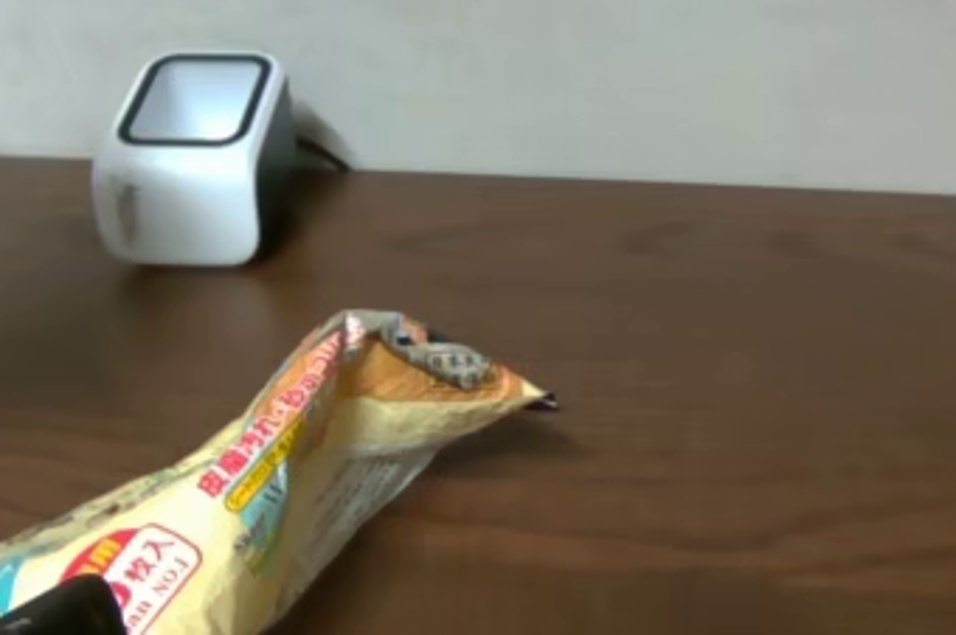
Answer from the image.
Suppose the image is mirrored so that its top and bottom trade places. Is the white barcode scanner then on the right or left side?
left
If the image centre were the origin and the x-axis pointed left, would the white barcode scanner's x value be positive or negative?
positive
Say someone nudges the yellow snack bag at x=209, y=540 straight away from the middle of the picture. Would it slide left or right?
left
